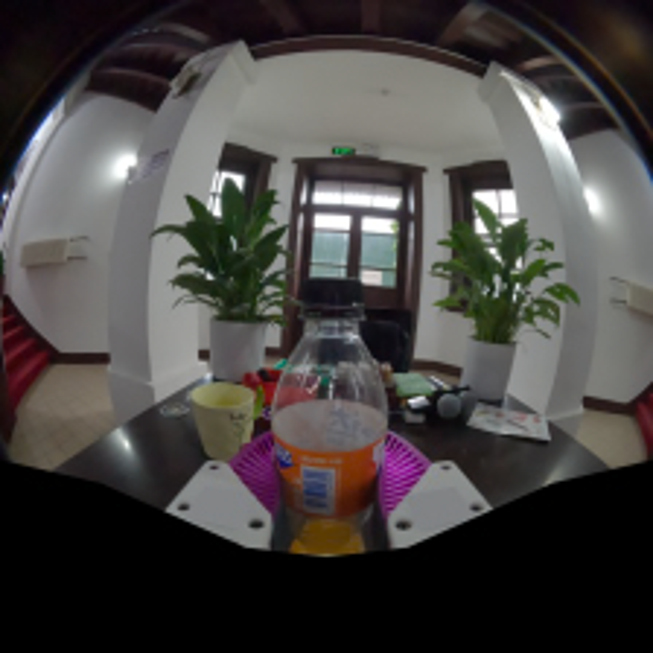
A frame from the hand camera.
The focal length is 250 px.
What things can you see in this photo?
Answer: There is a bottle with an orange label, a pale yellow-green cup, a purple basket, two potted plants, a microphone and some papers on a dark table, with white pillars and windows behind.
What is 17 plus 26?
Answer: 17 plus 26 is 43.
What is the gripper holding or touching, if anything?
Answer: It seems to be around a clear plastic bottle.
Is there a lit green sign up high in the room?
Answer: Yes, a small green sign is lit up near the top of the back wall.
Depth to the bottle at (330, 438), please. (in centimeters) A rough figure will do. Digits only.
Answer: 9
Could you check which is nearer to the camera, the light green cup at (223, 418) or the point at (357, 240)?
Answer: light green cup
